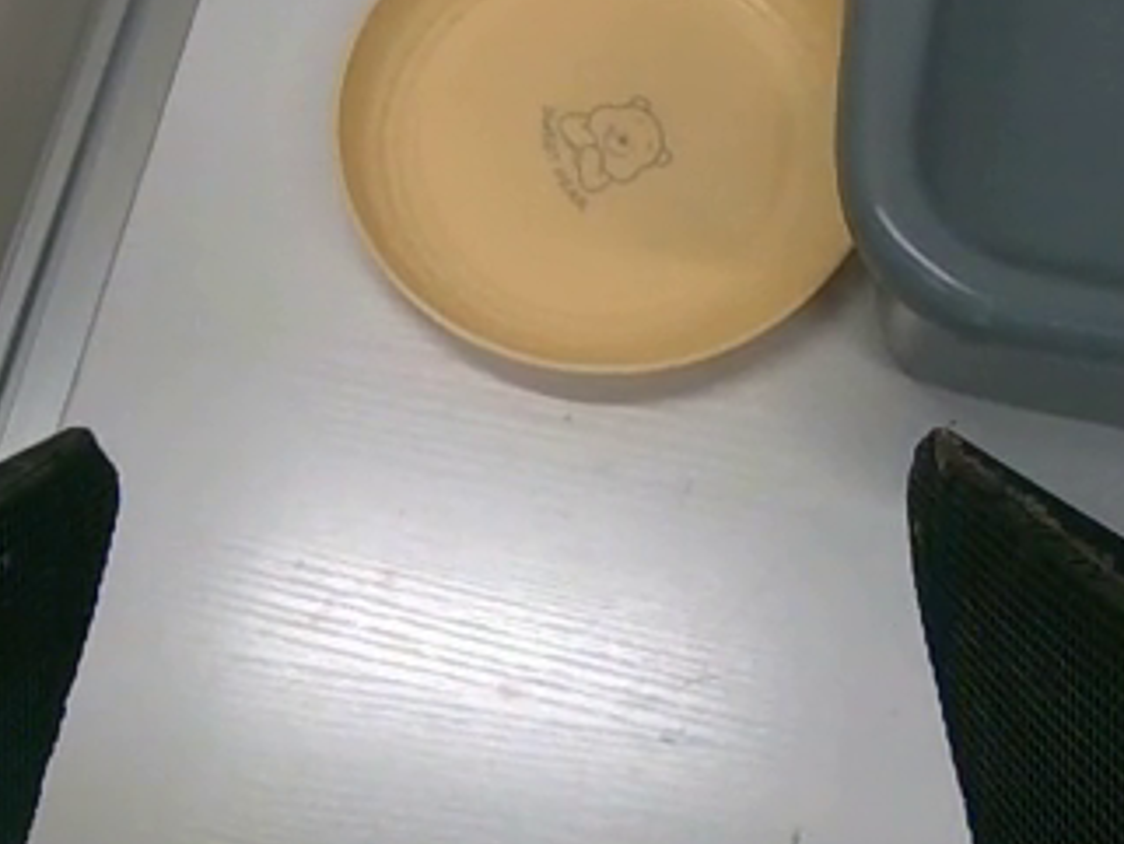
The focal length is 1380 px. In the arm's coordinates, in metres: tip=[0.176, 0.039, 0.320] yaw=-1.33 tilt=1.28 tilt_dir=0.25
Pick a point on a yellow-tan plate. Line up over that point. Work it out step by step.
Yellow-tan plate: pixel (593, 85)
Spot straight below the gripper: (570, 723)
Offset right in the picture: about 0.007 m
Offset up in the picture: about 0.230 m
Picture right, in the arm's axes = (cos(yaw), sin(yaw)) = (cos(-1.33), sin(-1.33)) = (0.238, -0.971)
Picture up, in the arm's axes = (-sin(yaw), cos(yaw)) = (0.971, 0.238)
Move = offset right * picture right + offset up * picture up = 0.007 * (0.238, -0.971) + 0.230 * (0.971, 0.238) = (0.225, 0.048) m
Target = tip + move = (0.176, 0.039) + (0.225, 0.048) = (0.401, 0.087) m
Distance to move = sqrt(0.225^2 + 0.048^2) = 0.230 m
Lined up before the move (within 0.02 m)? 0.230 >= 0.02, so no
